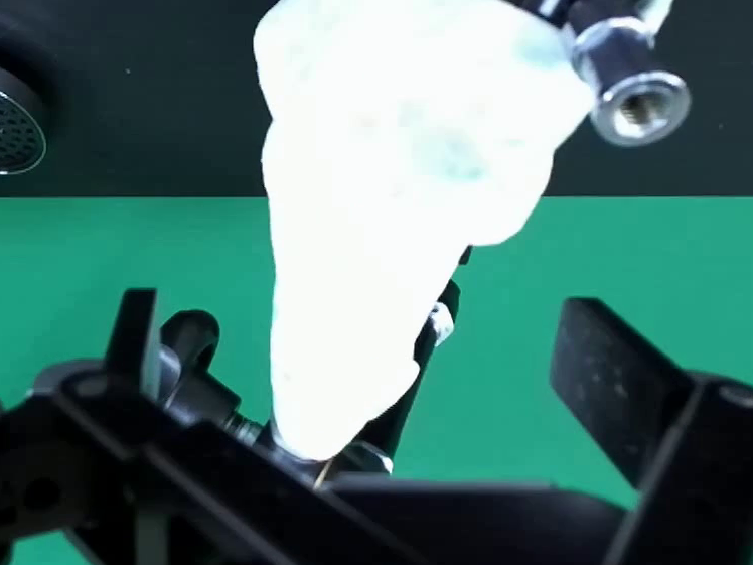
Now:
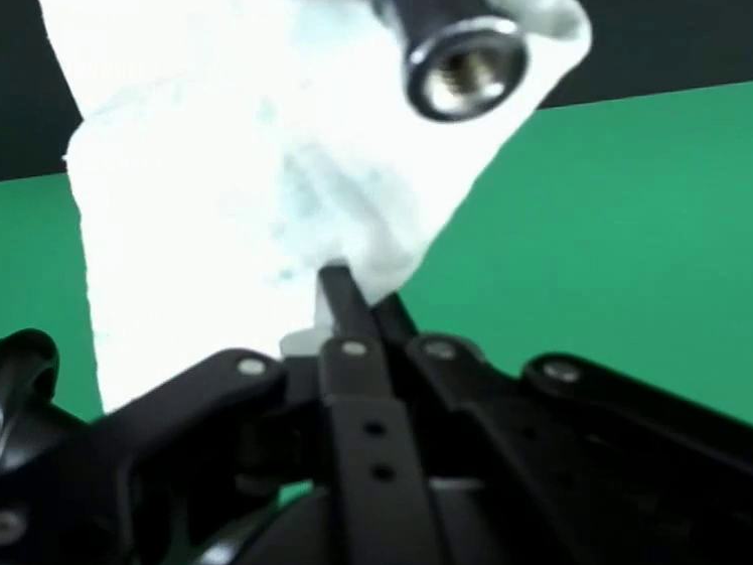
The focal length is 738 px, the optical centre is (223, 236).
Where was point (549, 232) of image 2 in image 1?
[665, 318]
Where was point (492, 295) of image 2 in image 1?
hidden
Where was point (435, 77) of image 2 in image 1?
[618, 110]
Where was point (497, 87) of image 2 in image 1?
[662, 121]
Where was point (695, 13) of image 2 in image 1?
out of view
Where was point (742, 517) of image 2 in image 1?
on the gripper
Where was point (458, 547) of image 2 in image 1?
on the gripper
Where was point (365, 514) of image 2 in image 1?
on the gripper
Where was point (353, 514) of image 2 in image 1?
on the gripper
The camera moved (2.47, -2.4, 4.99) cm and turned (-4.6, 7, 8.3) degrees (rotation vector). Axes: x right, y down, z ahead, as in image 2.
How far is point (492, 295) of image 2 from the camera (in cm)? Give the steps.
Same point in image 1: hidden, so can't triangulate
Estimated depth ≈ 52.9 cm
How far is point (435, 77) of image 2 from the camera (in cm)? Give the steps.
Same point in image 1: (618, 110)
Lens distortion: small
With the camera's turn undone = (618, 110) rotated by (4.6, -7, -8.3) degrees = (490, 9)
Shift in y = 9 − 77 = -68 px
Pixels from centre = 9 − 236 = -227 px
Depth = (focal length × move down − pixels from centre × move ahead) / shift = (738 × (-2.4) − (-227) × 4.99) / (-68) = (-1771.2 − (-1132.73)) / (-68) = -638.47 / (-68) = 9.4 cm
